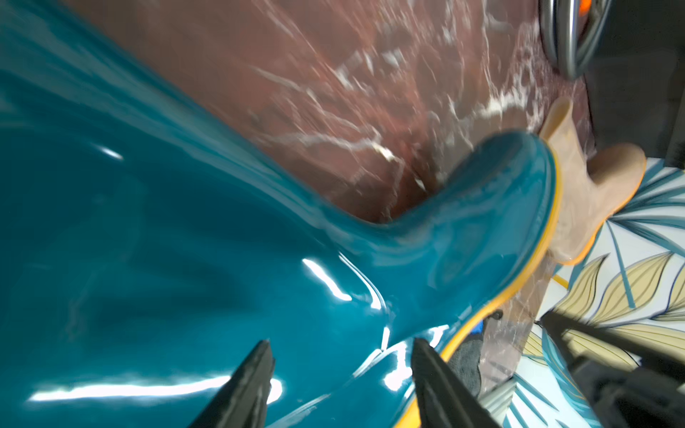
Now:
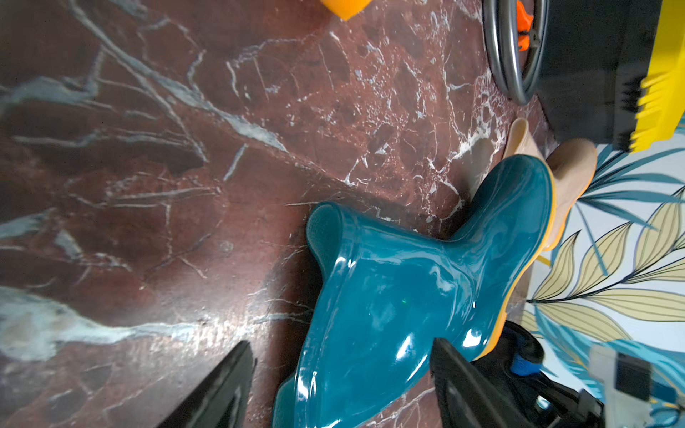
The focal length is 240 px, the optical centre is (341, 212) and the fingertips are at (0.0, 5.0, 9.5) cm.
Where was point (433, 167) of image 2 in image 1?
[453, 112]
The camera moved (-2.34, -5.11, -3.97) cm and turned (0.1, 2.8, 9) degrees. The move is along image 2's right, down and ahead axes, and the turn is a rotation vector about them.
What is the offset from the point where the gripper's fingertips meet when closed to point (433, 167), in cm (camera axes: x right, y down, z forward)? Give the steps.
Match in image 1: (453, 112)
Lens distortion: small
Without the rotation = (453, 112) rotated by (-0.1, -2.8, -9) degrees = (423, 99)
Shift in y = 99 - 167 = -68 px
Pixels from centre = 99 - 212 = -113 px
Depth = (focal length * move down - pixels from centre * move ahead) / shift = (240 * (-5.11) - (-113) * (-3.97)) / (-68) = (-1226.4 - 448.61) / (-68) = -1675.01 / (-68) = 24.6 cm
Right of the camera ≈ 9.5 cm
Down from the camera ≈ -4.4 cm
From the fingertips = (right, down, depth) - fingertips = (9.5, -4.4, 24.6) - (0.0, 5.0, 9.5) = (9.5, -9.4, 15.1) cm
Would closing now pinch that exact spot? no
